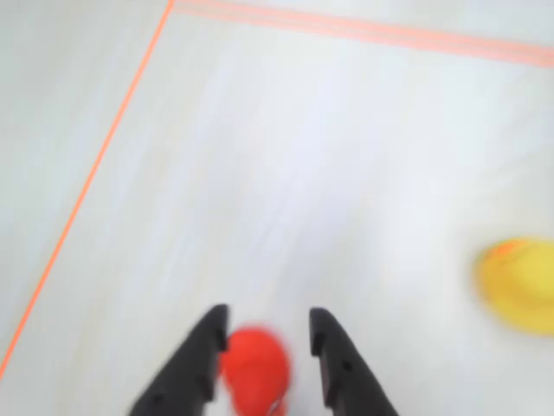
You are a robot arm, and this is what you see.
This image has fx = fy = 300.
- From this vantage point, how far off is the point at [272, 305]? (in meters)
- Depth: 0.243 m.
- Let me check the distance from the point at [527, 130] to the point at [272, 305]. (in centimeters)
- Somewhere around 23.3 cm.
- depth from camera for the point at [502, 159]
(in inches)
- That's 8.7 in.
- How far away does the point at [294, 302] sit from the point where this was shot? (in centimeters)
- It's about 23.8 cm away.
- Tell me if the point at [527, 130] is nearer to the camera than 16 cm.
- No.
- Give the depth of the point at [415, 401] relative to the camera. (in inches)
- The depth is 7.4 in.
